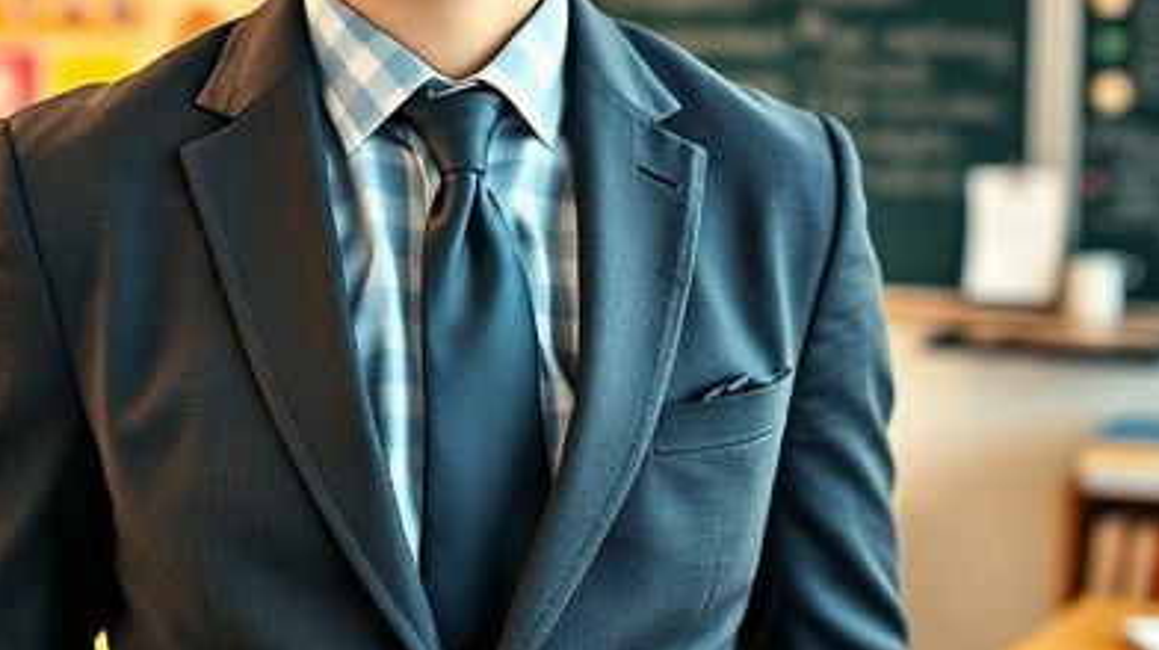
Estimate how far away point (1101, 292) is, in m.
6.25
